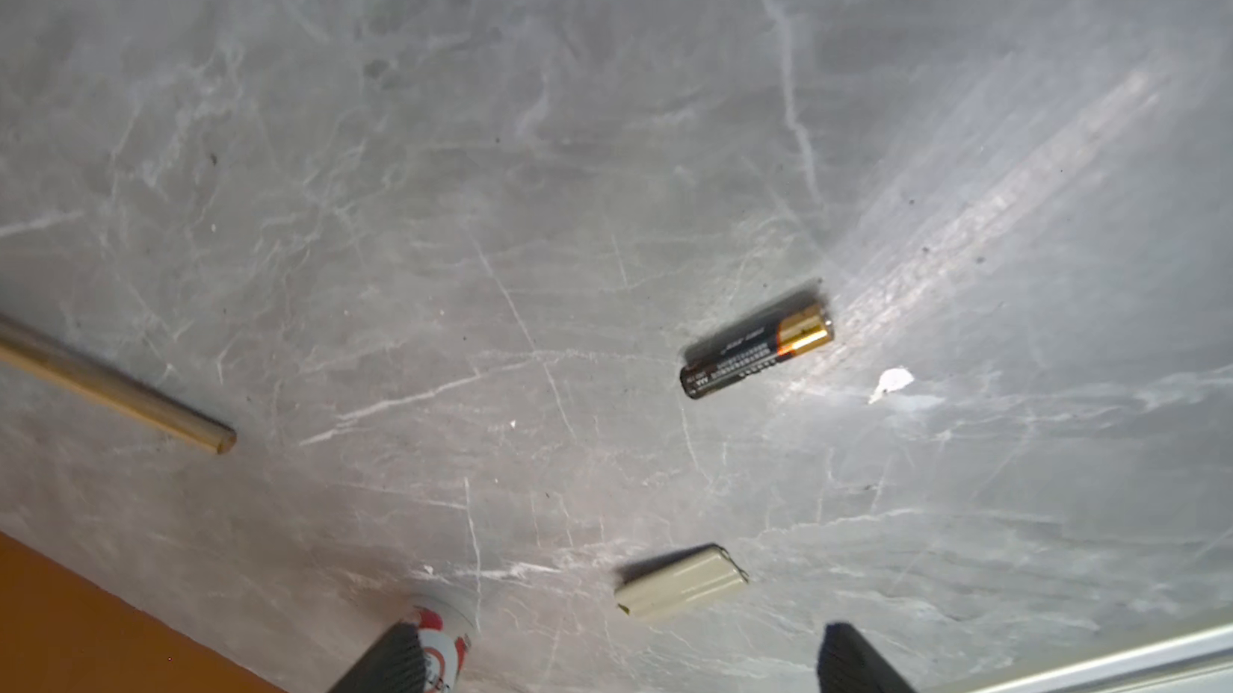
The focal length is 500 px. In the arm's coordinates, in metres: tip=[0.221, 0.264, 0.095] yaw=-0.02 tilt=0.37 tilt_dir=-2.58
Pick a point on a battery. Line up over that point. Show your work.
Battery: pixel (777, 337)
Spot straight below the gripper: (696, 394)
Gap right in the image ≈ 0.020 m
Gap up in the image ≈ 0.021 m
Image right, in the arm's axes = (cos(yaw), sin(yaw)) = (cos(-0.02), sin(-0.02)) = (1.000, -0.020)
Image up, in the arm's axes = (-sin(yaw), cos(yaw)) = (0.020, 1.000)
Move = gap right · image right + gap up · image up = 0.020 · (1.000, -0.020) + 0.021 · (0.020, 1.000) = (0.020, 0.021) m
New position = tip + move = (0.221, 0.264) + (0.020, 0.021) = (0.241, 0.285) m
Length of the move = √(0.020² + 0.021²) = 0.029 m
Lined up before moving (within 0.02 m)? 0.029 ≥ 0.02, so no
